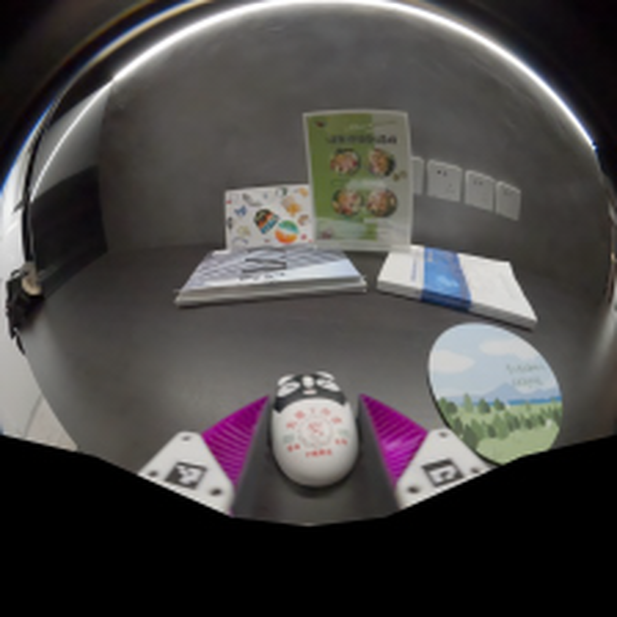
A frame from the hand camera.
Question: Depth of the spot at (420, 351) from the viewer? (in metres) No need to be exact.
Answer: 0.25 metres or so.

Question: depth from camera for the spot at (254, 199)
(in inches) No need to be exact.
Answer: Estimated at 21 inches.

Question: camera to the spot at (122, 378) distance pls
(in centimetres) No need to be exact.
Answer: Depth: 21 centimetres.

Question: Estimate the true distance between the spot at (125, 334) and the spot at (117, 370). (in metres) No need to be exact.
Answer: Close to 0.08 metres.

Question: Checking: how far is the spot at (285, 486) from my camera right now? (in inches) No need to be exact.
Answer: The depth is 5 inches.

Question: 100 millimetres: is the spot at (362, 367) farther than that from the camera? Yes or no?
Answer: yes

